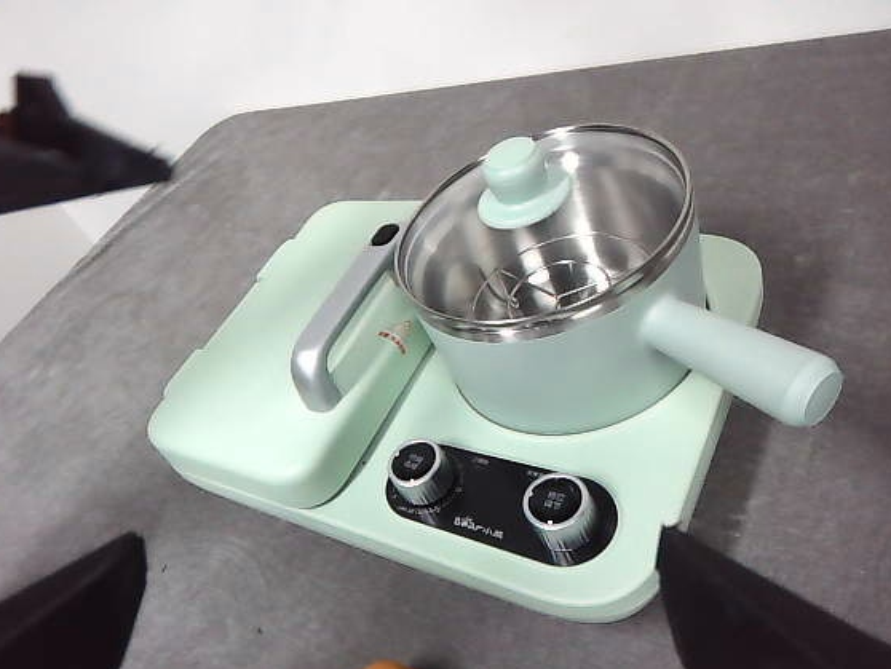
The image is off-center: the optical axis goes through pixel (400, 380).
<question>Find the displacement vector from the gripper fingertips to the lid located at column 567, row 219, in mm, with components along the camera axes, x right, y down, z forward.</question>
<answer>(89, -117, 268)</answer>
